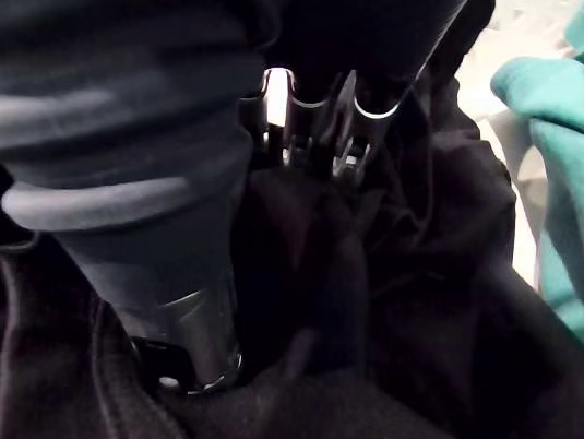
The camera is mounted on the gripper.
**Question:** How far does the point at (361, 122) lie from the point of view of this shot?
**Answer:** about 0.109m

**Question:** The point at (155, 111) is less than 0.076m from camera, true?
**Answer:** yep

